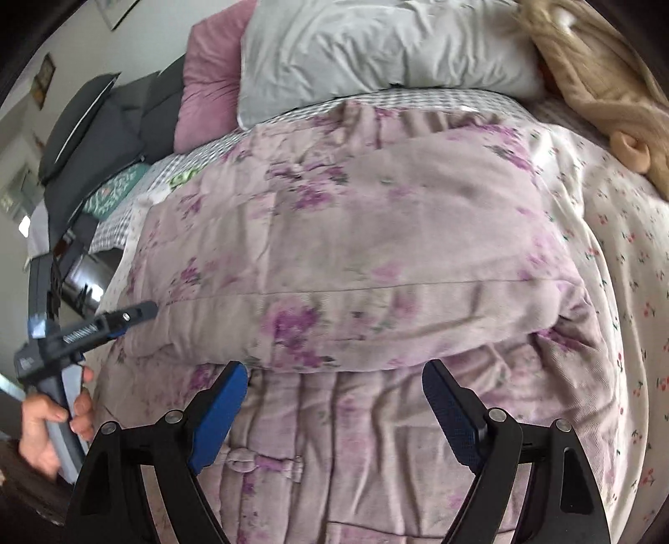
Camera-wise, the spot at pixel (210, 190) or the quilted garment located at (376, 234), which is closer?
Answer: the quilted garment located at (376, 234)
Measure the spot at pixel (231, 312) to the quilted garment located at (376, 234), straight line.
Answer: 118 mm
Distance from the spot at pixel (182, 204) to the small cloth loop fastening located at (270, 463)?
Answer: 338 mm
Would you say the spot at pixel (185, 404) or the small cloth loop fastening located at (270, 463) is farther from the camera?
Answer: the spot at pixel (185, 404)
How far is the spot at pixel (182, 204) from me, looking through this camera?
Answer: 305 mm
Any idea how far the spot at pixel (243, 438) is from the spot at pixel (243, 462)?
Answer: 19 mm
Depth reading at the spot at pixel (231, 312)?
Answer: 180 mm
